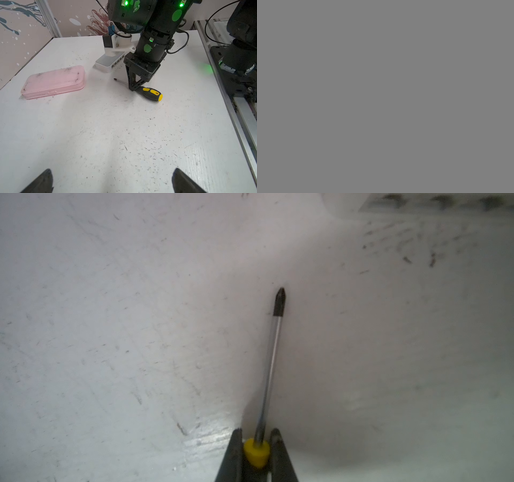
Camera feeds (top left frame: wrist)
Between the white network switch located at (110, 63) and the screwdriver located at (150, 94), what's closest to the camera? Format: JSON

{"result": "screwdriver"}

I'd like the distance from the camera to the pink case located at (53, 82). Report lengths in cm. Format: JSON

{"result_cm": 37.8}

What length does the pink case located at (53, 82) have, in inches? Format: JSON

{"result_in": 8.1}

